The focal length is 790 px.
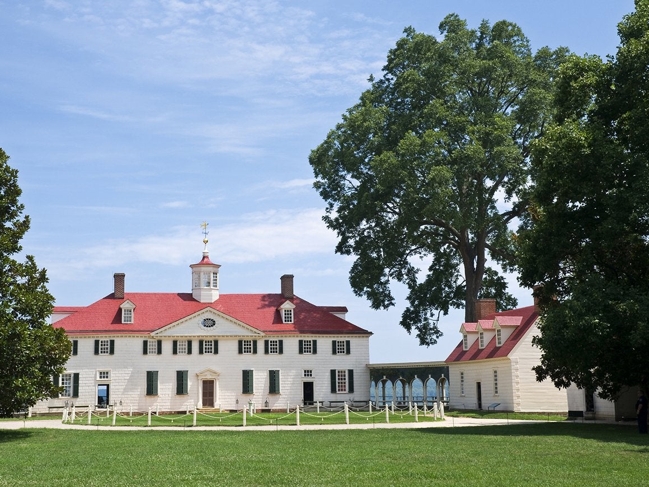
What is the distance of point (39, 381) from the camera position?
1039 inches

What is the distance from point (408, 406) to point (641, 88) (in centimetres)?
2513

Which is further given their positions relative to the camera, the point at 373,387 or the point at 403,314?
the point at 373,387

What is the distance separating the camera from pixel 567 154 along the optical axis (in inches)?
1032

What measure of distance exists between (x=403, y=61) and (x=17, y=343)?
31.1m

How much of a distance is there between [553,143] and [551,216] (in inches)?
103

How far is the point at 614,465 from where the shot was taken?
1654 centimetres

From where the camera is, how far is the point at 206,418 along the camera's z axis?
38.2 metres

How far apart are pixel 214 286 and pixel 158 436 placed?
28.7 metres

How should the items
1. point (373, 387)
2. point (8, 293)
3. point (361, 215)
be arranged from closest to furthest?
1. point (8, 293)
2. point (361, 215)
3. point (373, 387)

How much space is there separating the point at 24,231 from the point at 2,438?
705 centimetres

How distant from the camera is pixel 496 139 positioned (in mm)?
43458

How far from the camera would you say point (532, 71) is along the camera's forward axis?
151 feet

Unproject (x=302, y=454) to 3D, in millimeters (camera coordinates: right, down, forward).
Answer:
(-522, 5103, 19202)

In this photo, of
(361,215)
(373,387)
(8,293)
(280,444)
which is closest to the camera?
(280,444)

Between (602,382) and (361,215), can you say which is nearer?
(602,382)

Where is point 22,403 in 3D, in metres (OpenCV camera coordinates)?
(-10.01, 5.31, 26.21)

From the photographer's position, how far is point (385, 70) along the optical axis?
164ft

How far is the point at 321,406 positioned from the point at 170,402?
967 centimetres

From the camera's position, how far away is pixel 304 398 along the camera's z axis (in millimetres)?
50997

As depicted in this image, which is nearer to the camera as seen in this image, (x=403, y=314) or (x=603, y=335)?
(x=603, y=335)

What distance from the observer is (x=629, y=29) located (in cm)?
2757

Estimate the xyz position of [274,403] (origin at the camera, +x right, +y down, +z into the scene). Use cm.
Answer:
(-317, 1021, 5068)
